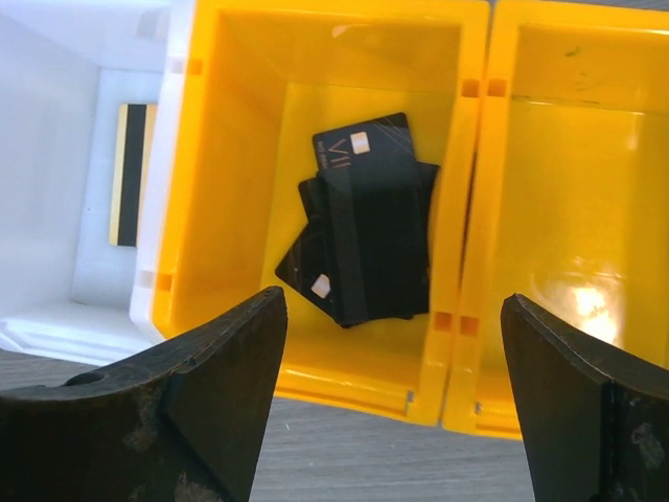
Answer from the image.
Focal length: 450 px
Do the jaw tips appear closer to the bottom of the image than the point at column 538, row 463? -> no
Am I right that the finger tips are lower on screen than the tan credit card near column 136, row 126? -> yes
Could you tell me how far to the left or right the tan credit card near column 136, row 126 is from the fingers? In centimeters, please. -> 15.6cm to the left
